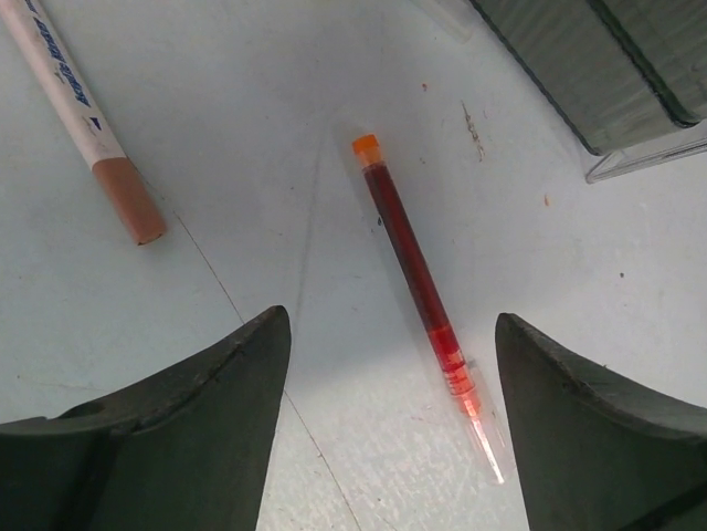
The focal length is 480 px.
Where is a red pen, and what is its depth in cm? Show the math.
Pixel: (472, 398)
Opposite edges: (358, 140), (504, 476)
Span in the image = sqrt((504 - 358)^2 + (476 - 140)^2) = 366 px
Real span ≈ 14.4 cm
Depth = focal length * real span / span in the image = 480 * 14.4 / 366 = 18.9 cm
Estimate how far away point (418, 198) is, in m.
0.184
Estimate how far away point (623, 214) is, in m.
0.192
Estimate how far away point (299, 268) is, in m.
0.181
